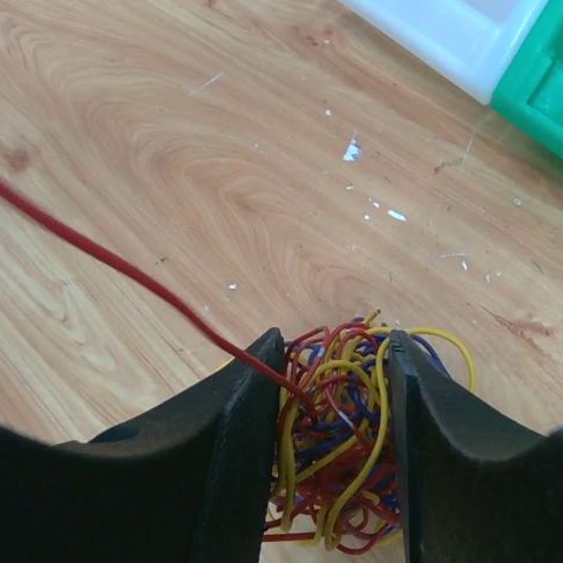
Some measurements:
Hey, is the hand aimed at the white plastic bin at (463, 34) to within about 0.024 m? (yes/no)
no
